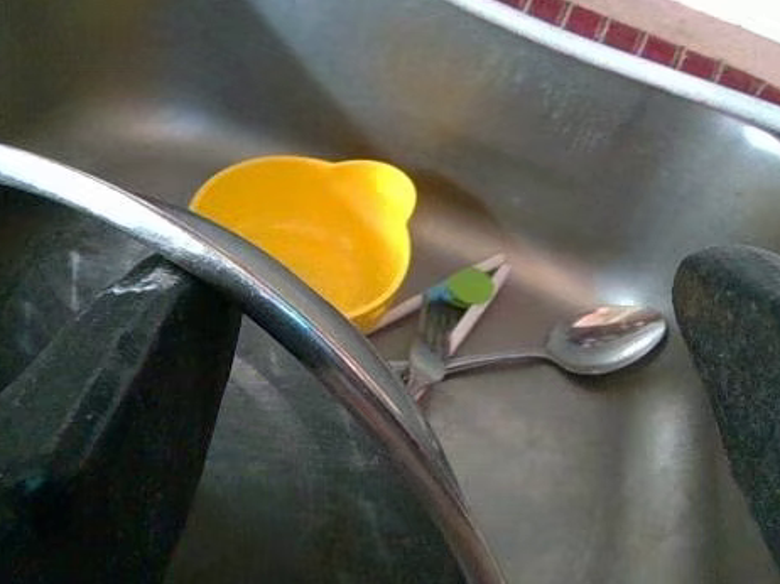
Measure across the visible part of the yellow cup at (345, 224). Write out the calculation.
True span: about 9.2 cm
Opposite edges: (250, 159), (409, 268)
Apparent span = sqrt((409 - 250)^2 + (268 - 159)^2) = 193 px
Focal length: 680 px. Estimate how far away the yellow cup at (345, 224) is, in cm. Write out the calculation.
Depth = focal length * true span / apparent span = 680 * 9.2 / 193 = 32.4 cm
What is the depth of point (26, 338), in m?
0.13
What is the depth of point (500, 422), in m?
0.32
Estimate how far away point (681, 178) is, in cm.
31.8
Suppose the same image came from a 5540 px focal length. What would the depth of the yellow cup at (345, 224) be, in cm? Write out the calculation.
Depth = focal length * true span / apparent span = 5540 * 9.2 / 193 = 264.1 cm
